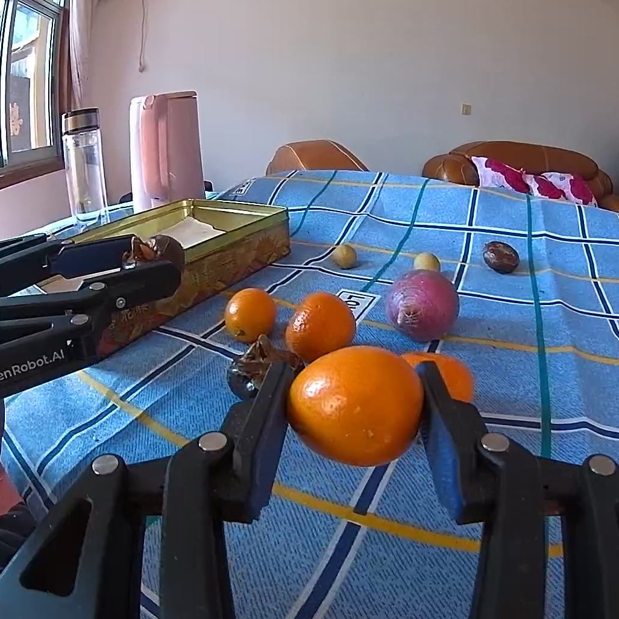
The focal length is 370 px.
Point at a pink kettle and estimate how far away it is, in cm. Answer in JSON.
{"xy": [163, 122], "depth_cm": 48.5}
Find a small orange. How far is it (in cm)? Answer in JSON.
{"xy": [354, 408], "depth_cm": 9.0}
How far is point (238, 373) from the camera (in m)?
0.189
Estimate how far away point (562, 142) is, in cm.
306.4
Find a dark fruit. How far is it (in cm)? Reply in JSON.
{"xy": [501, 255], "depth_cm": 36.8}
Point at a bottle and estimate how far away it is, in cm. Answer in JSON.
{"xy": [79, 125], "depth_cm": 40.7}
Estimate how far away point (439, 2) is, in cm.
235.2
